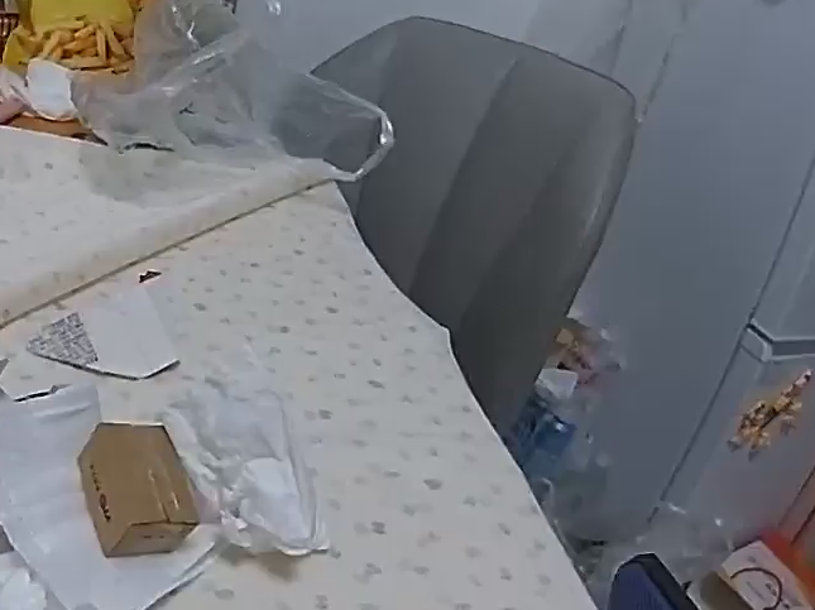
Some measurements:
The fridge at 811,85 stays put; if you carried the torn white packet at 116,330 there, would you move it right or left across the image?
Right

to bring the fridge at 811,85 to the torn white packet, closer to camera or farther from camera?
Closer

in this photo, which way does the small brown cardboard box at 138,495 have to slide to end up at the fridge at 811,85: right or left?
Right

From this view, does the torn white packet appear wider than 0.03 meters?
Yes

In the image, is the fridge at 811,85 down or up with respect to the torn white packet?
Up

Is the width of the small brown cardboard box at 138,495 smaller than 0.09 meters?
Yes

